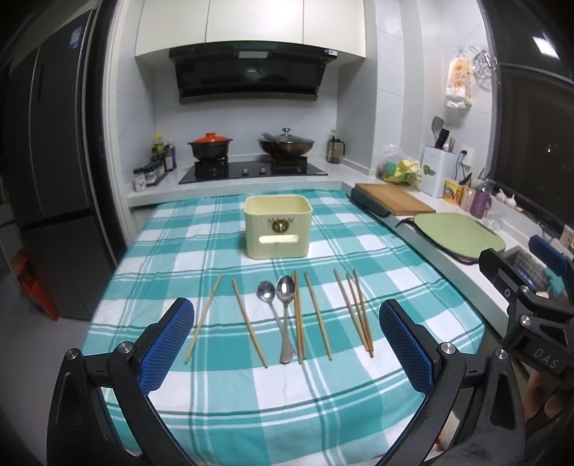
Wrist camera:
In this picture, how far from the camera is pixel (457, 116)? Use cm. 74.5
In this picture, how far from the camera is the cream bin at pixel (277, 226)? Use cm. 50.8
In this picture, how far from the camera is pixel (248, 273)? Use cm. 50.2
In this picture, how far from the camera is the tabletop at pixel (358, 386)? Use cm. 26.1
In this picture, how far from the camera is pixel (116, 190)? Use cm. 72.1
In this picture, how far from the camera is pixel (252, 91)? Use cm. 111.5
